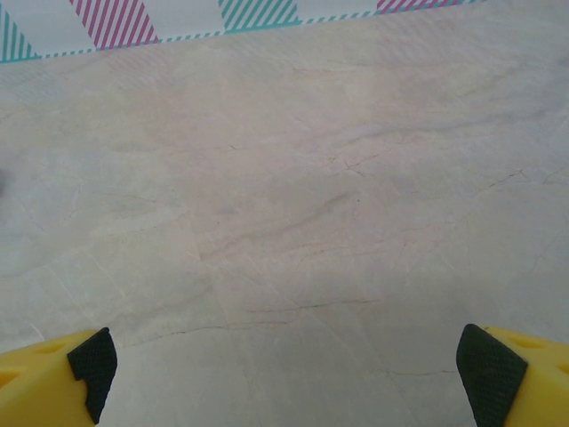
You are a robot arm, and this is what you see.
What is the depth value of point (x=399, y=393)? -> From where the picture was taken, point (x=399, y=393) is about 142 millimeters away.
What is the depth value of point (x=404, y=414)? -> From where the picture was taken, point (x=404, y=414) is about 138 millimeters away.
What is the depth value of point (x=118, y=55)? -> From where the picture was taken, point (x=118, y=55) is about 397 millimeters away.
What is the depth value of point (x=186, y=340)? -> From where the picture was taken, point (x=186, y=340) is about 171 millimeters away.
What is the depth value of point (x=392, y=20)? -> From where the picture was taken, point (x=392, y=20) is about 346 millimeters away.
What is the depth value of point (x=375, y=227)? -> From where the picture was taken, point (x=375, y=227) is about 195 millimeters away.
